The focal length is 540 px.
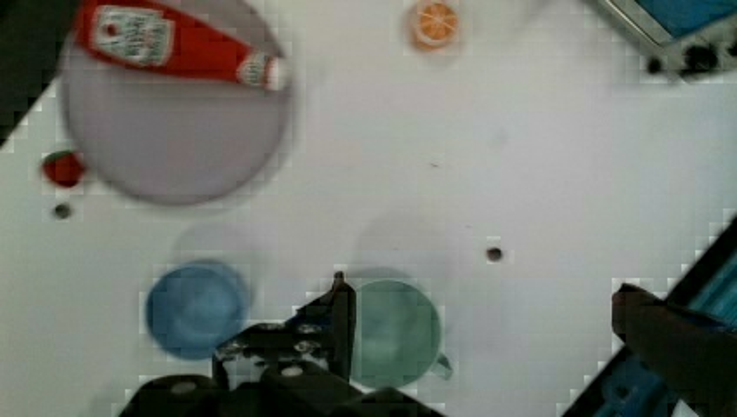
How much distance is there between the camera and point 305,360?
0.103 m

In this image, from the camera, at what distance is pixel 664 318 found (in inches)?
5.49

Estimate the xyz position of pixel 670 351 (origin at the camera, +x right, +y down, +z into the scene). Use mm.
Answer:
(74, 38, 136)

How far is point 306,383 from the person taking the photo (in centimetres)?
9.6

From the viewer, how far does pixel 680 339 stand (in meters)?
0.132

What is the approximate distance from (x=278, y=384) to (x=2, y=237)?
1.929ft

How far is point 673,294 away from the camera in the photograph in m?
0.553

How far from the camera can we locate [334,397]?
92 millimetres

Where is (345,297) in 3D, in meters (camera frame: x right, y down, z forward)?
(-0.008, 0.025, 0.141)

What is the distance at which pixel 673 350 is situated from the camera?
13.5 centimetres

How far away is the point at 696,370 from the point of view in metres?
0.125

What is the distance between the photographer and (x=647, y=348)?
150 mm

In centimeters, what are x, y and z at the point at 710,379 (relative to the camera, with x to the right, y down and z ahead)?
(7.5, 4.0, 12.1)
